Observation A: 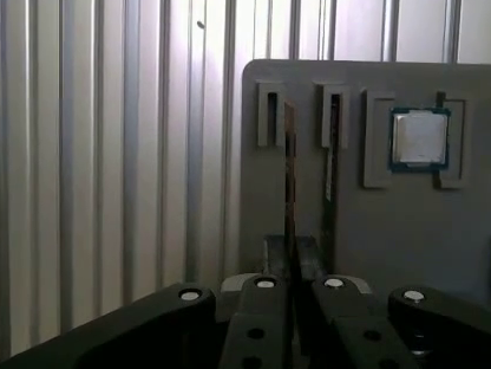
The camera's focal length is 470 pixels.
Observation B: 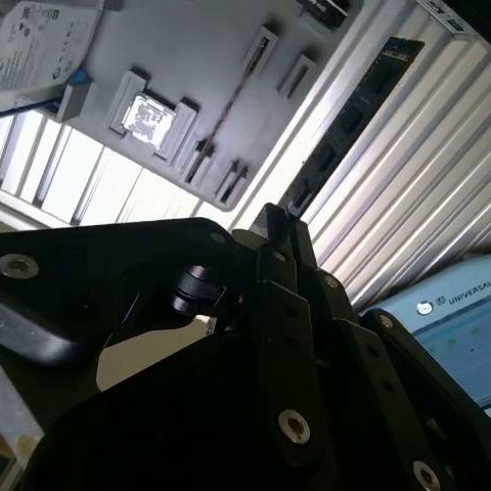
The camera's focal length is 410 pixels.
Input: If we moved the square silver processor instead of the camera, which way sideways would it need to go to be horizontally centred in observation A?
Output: Left
